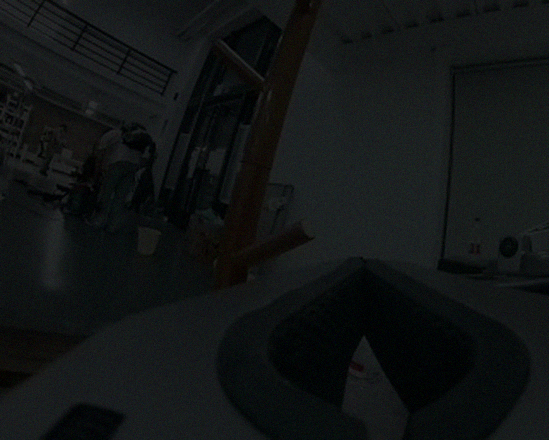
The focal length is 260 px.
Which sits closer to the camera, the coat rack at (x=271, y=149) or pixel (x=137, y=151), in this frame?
the coat rack at (x=271, y=149)
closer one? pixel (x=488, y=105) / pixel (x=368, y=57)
pixel (x=488, y=105)
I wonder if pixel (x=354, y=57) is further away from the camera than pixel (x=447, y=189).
yes
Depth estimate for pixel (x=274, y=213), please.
roughly 2.59 m
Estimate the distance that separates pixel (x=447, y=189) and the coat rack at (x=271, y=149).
roughly 1.89 m
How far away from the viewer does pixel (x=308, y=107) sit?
roughly 2.57 m
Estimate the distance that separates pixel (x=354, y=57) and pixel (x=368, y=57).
roughly 0.15 m
